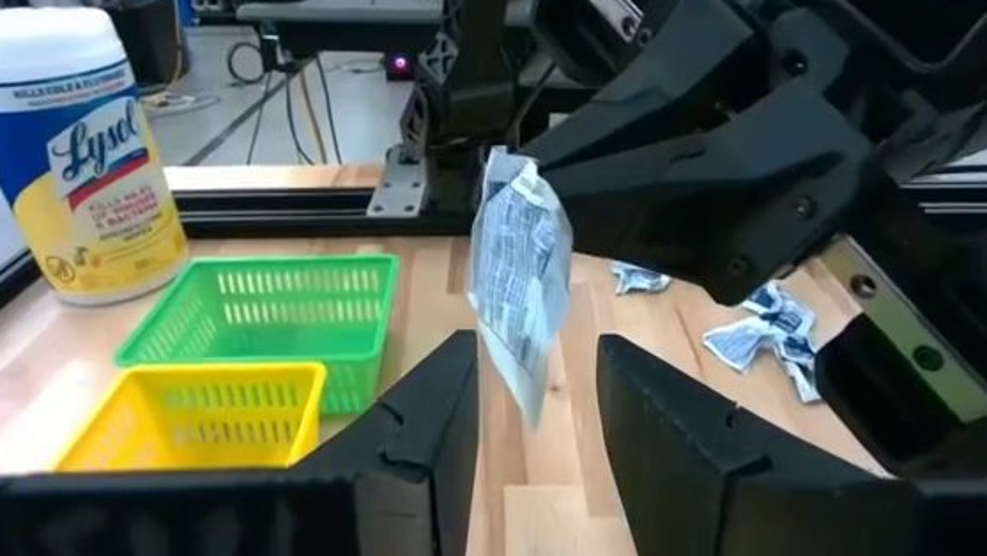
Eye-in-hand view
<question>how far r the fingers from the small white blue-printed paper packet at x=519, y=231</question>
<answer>~1.0 in</answer>
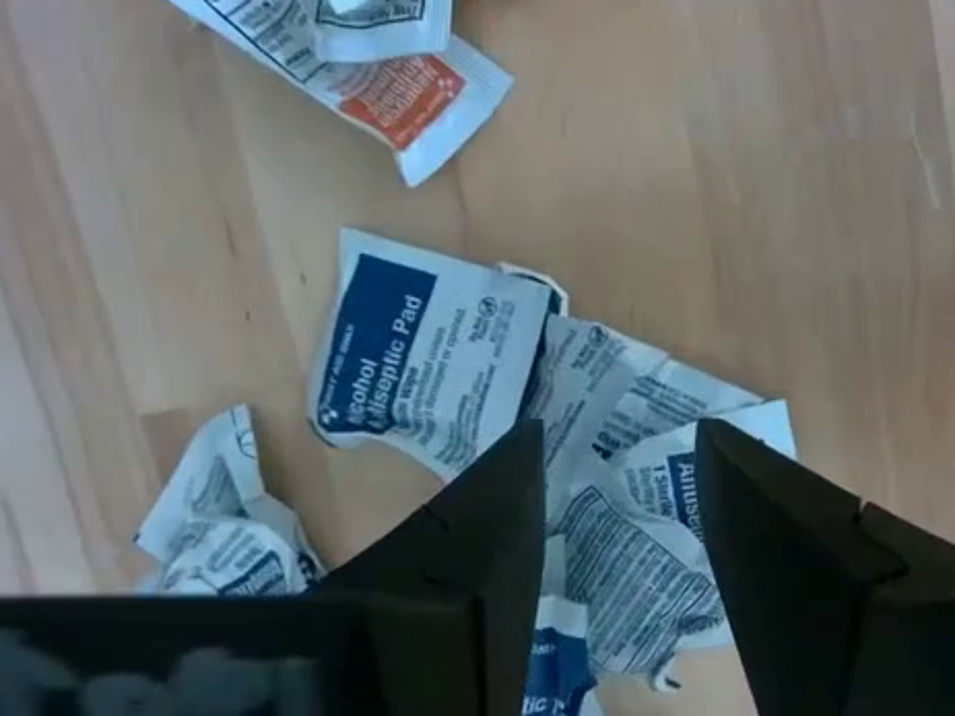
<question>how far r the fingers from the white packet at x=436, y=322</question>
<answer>~1.8 in</answer>
